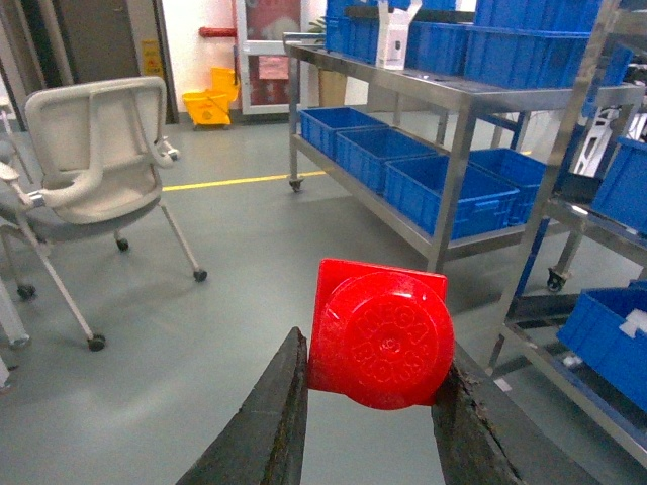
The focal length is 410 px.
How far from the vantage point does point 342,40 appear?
2.021 m

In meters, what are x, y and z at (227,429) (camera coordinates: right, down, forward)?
(-0.016, 0.029, 0.067)

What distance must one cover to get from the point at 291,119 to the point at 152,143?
123.9 cm

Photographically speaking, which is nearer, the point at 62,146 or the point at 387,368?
the point at 387,368

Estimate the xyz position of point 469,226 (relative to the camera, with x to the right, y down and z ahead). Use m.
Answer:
(0.500, -0.093, 1.425)

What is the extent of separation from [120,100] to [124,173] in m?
0.255

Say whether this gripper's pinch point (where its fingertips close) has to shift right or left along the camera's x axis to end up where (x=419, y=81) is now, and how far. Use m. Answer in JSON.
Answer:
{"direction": "right", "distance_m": 0.288}

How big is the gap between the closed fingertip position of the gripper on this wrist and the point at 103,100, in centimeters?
133.0

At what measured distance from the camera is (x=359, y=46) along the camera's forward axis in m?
1.848

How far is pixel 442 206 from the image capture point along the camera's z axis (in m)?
1.300

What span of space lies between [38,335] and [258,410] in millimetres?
1785

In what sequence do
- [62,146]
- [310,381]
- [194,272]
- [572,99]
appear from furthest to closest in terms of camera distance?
[194,272] → [62,146] → [572,99] → [310,381]

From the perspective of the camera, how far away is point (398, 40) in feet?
5.163

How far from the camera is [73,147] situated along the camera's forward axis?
3.868 ft

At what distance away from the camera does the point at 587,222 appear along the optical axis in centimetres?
94.3

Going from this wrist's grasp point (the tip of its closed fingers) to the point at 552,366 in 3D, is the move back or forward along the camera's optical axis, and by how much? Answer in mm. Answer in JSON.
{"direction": "forward", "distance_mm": 1002}

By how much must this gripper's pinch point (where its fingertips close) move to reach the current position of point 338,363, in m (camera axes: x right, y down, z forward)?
(-0.007, -0.002, -0.022)

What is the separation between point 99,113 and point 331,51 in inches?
53.94

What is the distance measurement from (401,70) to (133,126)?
39.05 inches

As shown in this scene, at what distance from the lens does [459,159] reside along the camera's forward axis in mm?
1191

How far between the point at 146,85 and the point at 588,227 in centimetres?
129.8

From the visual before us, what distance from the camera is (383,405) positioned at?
81 millimetres

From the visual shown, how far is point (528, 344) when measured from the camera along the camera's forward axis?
1.169 m

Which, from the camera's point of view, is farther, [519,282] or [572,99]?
[519,282]

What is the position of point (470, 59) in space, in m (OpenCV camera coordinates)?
(0.516, -0.701, 1.450)

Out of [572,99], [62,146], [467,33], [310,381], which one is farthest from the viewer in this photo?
[467,33]

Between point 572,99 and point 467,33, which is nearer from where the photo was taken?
point 572,99
